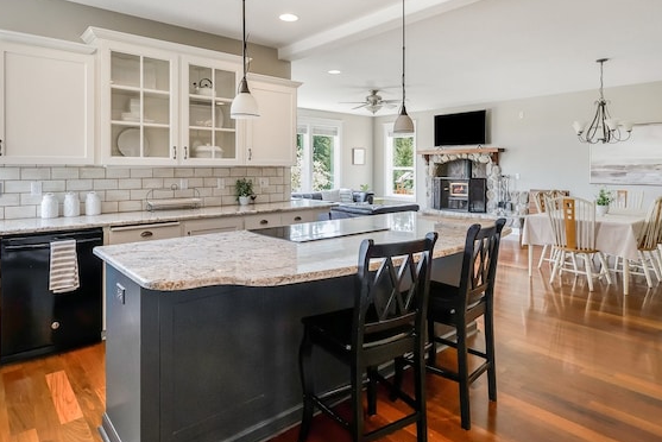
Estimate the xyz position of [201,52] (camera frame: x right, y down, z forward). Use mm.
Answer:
(-1148, -1490, 3871)

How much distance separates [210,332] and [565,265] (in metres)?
5.32

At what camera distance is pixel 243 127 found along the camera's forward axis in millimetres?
4291

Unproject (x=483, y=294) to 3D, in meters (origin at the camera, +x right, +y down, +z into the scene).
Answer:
(0.83, 0.40, 2.42)

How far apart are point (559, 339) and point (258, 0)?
3.53m

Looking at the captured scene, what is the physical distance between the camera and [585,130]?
292 inches

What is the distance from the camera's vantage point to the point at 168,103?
3.80 m

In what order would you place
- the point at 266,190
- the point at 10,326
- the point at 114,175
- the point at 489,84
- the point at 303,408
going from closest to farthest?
1. the point at 303,408
2. the point at 10,326
3. the point at 114,175
4. the point at 266,190
5. the point at 489,84

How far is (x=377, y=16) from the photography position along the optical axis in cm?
379

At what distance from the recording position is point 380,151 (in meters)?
10.9

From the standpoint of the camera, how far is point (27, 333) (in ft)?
9.65

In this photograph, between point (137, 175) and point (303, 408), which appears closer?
point (303, 408)

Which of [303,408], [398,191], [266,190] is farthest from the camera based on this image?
[398,191]

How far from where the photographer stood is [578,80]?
6.55 m

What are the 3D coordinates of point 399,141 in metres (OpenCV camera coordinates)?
(1.66, -1.91, 10.64)

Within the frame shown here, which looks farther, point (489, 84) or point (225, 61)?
point (489, 84)

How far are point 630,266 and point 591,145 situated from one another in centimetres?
260

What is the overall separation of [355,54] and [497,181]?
4661 millimetres

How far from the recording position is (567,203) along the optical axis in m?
4.66

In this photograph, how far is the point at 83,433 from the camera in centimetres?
216

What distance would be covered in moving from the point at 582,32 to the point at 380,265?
3.94m

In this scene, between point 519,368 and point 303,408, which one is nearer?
point 303,408

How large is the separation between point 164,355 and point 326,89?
617 cm
